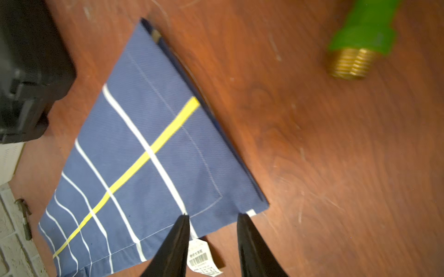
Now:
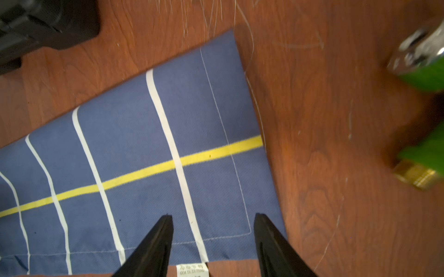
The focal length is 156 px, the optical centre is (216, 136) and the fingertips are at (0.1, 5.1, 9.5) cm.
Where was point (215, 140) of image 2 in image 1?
[166, 118]
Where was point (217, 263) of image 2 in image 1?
[212, 234]
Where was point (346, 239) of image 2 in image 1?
[320, 171]
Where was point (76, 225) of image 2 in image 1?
[110, 230]
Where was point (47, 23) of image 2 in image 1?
[35, 83]
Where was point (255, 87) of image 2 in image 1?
[183, 56]
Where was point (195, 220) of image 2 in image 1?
[179, 198]
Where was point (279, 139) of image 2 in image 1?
[218, 94]
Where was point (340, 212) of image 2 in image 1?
[301, 144]
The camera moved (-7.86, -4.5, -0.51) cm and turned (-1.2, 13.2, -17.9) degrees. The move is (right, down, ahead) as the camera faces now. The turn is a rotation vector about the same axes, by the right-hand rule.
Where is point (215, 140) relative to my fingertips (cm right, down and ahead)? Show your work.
Same point in image 1: (166, 118)
Lens distortion: small
Corrected for the turn = (166, 118) rotated by (1.2, -13.2, 17.9) degrees = (133, 91)
Parallax in x = 133 − 215 = -82 px
Pixels from centre = 133 − 216 = -83 px
Depth = (focal length × move right − pixels from centre × move ahead) ÷ parallax = (156 × (-7.86) − (-83) × (-0.51)) ÷ (-82) = (-1226.16 − 42.33) ÷ (-82) = -1268.49 ÷ (-82) = 15.5 cm
Right of the camera = (x − centre x) × depth ÷ focal length = (215 − 216) × 15.5 ÷ 156 = -0.1 cm
Down from the camera = (y − centre y) × depth ÷ focal length = (140 − 136) × 15.5 ÷ 156 = 0.4 cm
Offset = (right, down, depth) − fingertips = (-0.1, 0.4, 15.5) − (0.1, 5.1, 9.5) = (-0.2, -4.7, 6.0) cm
Between the fingers? no
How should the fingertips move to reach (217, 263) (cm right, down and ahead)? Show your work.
Same point in image 1: (212, 234)
Lens distortion: small
Corrected for the turn = (212, 234) rotated by (1.2, -13.2, 17.9) degrees = (145, 223)
Parallax in x = 145 − 217 = -72 px
Pixels from centre = 145 − 216 = -71 px
Depth = (focal length × move right − pixels from centre × move ahead) ÷ parallax = (156 × (-7.86) − (-71) × (-0.51)) ÷ (-72) = (-1226.16 − 36.21) ÷ (-72) = -1262.37 ÷ (-72) = 17.5 cm
Right of the camera ≈ 0.2 cm
Down from the camera ≈ 13.4 cm
Offset = (right, down, depth) − fingertips = (0.2, 13.4, 17.5) − (0.1, 5.1, 9.5) = (0.1, 8.3, 8.0) cm
Between the fingers? no
